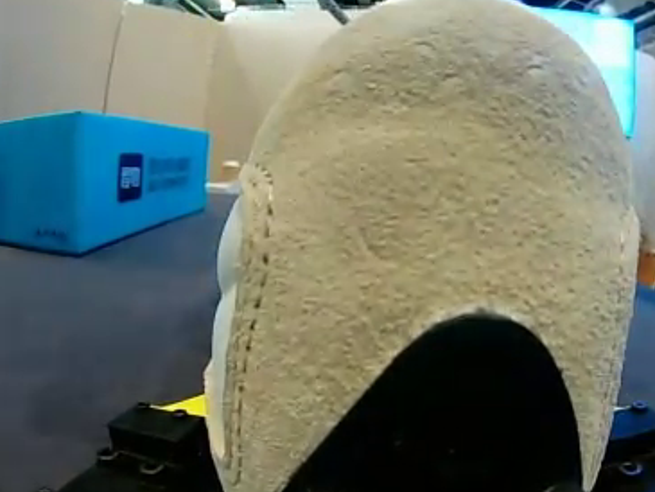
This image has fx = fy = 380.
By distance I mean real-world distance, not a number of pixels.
Q: need distance point x=255, y=164 to point x=78, y=298
Roughly is fine.
A: 24 centimetres
Q: need distance point x=81, y=300 to point x=259, y=273
Roughly is fine.
A: 24 centimetres
Q: need distance point x=623, y=58 to point x=637, y=361
Roughly is fine.
A: 192 centimetres
